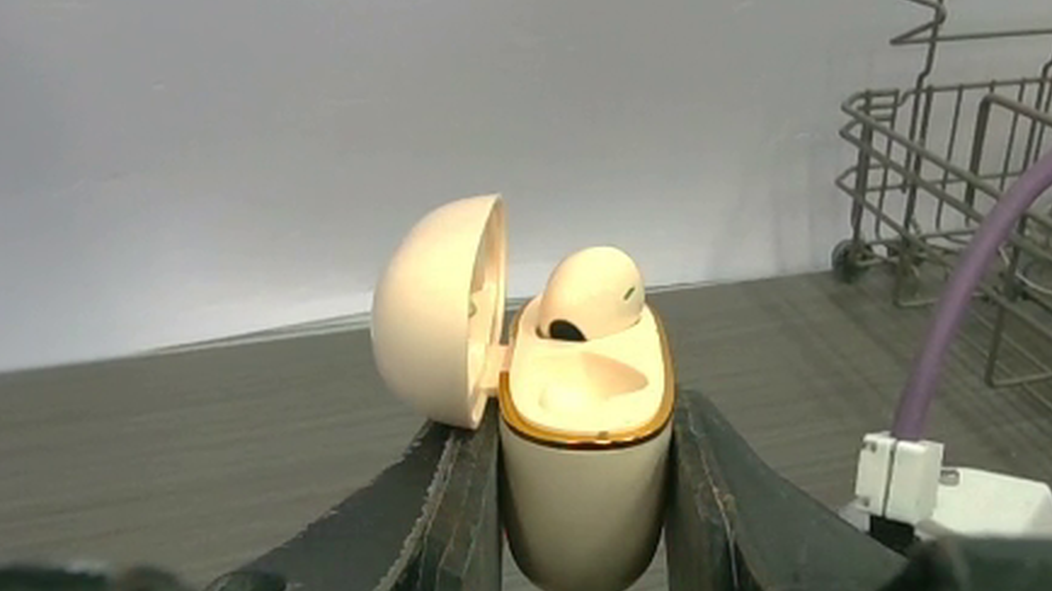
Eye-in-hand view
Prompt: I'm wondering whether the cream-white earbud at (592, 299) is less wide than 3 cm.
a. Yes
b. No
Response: a

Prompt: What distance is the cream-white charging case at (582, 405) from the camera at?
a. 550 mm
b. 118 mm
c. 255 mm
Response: b

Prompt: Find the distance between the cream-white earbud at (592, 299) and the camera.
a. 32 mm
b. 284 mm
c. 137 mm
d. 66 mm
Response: c

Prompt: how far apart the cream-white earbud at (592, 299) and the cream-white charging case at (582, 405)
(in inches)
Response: 0.9 in

